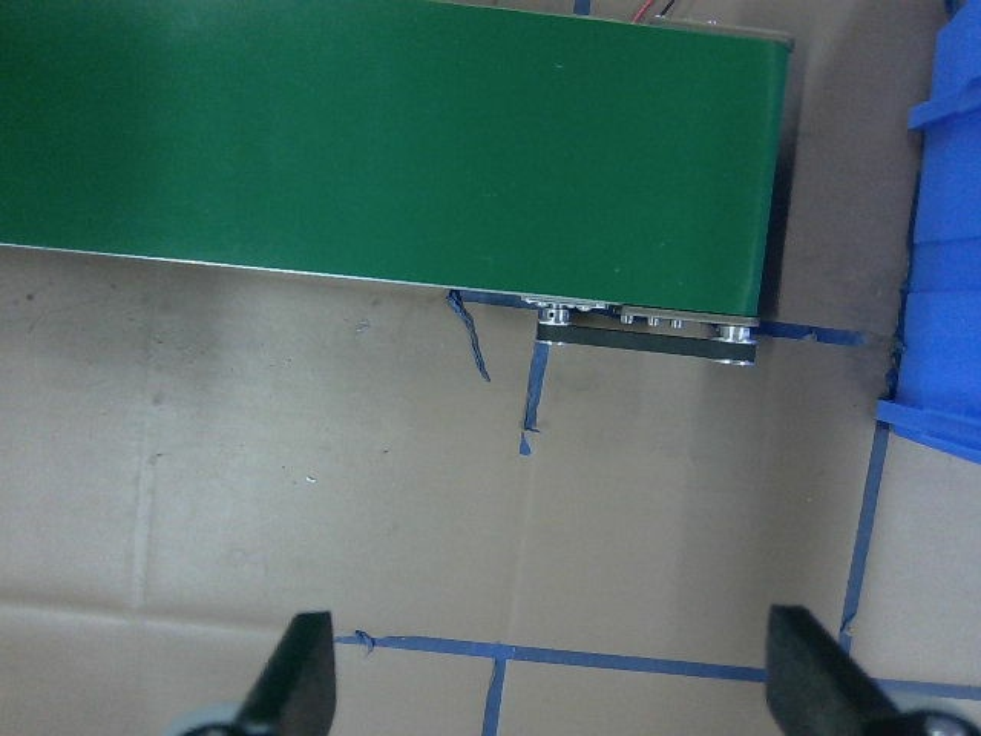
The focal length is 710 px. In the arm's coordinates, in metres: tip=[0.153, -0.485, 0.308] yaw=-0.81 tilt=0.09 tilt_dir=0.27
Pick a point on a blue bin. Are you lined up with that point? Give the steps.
Blue bin: at (935, 410)
Spot straight below the gripper: (494, 439)
Error right in the image ~ 0.263 m
Error up in the image ~ 0.019 m
Image right, in the arm's axes = (cos(yaw), sin(yaw)) = (cos(-0.81), sin(-0.81)) = (0.689, -0.724)
Image up, in the arm's axes = (-sin(yaw), cos(yaw)) = (0.724, 0.689)
Move = error right * image right + error up * image up = 0.263 * (0.689, -0.724) + 0.019 * (0.724, 0.689) = (0.195, -0.177) m
Goal = tip + move = (0.153, -0.485) + (0.195, -0.177) = (0.348, -0.662) m
Distance to move = sqrt(0.195**2 + (-0.177)**2) = 0.263 m
Lined up (within 0.02 m)? 0.263 >= 0.02, so no
